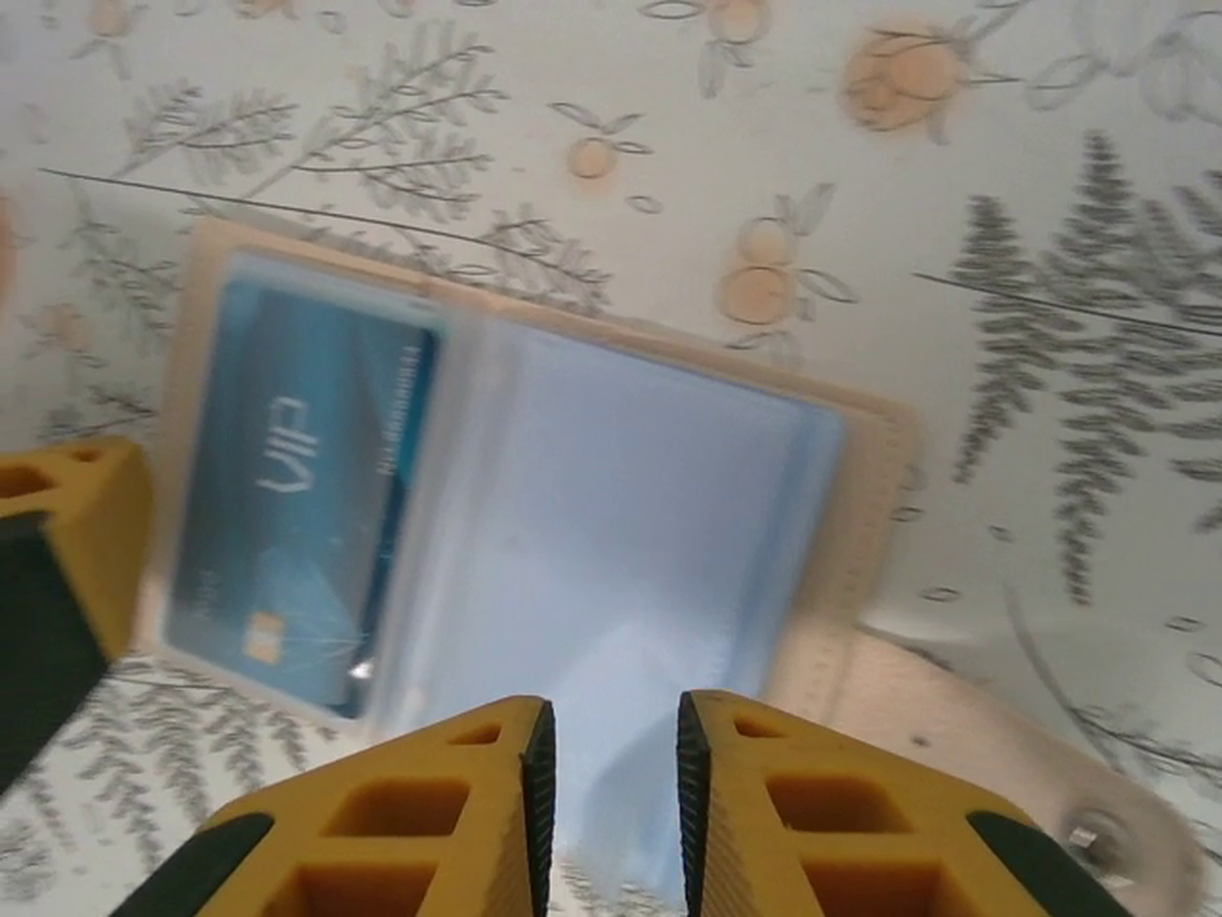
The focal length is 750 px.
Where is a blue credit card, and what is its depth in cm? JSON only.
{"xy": [316, 402], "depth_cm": 16.1}
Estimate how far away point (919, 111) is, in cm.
13.1
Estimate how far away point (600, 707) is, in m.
0.152
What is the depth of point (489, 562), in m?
0.157
